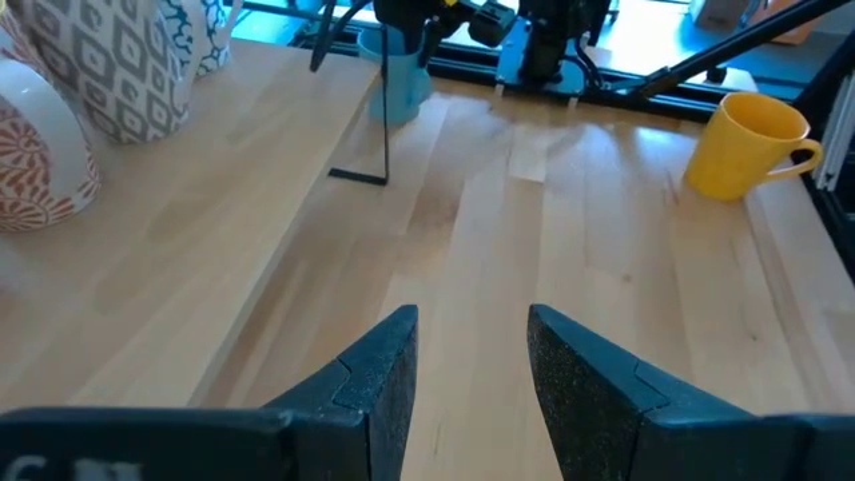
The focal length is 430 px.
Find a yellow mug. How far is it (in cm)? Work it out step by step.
Pixel: (755, 115)
Endpoints: (706, 129), (796, 174)
Span in pixels = √((796 − 706)² + (174 − 129)²) = 101 px
Actual span ≈ 12.0 cm
Depth = focal length × actual span / span in pixels = 430 × 12.0 / 101 = 51.1 cm
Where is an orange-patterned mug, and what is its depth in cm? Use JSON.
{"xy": [48, 173], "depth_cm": 22.2}
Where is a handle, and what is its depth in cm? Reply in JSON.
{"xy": [808, 144], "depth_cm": 45.3}
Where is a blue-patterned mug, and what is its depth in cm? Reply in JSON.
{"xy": [221, 26], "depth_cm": 34.6}
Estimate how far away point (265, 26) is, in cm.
68.3
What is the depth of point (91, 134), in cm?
29.2
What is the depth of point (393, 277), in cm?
42.1
